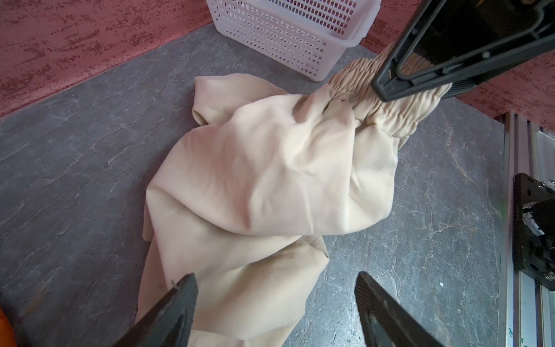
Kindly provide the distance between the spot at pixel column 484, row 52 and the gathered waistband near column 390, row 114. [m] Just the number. 0.067
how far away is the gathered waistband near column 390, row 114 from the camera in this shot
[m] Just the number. 0.159
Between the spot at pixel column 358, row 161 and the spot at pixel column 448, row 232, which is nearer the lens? spot at pixel column 358, row 161
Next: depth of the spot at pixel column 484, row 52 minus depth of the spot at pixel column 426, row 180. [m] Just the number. -0.259
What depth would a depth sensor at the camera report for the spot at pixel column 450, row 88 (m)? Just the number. 0.149
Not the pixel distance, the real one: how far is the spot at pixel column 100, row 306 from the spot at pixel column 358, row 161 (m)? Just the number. 0.292
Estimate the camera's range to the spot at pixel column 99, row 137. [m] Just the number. 0.293
